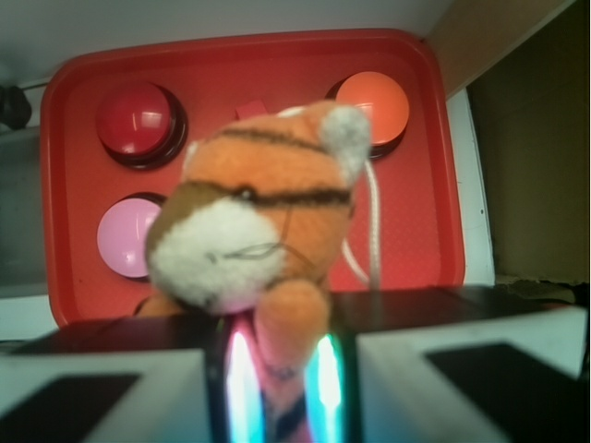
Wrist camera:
What's the distance from my viewpoint to the point at [423, 201] (inches)? Format: JSON -> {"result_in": 12.3}
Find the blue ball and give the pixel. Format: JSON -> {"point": null}
Not the pixel distance, the real one: how far is the point at [244, 100] from the red tray at [64, 184] (inches)? Format: JSON -> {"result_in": 8.0}
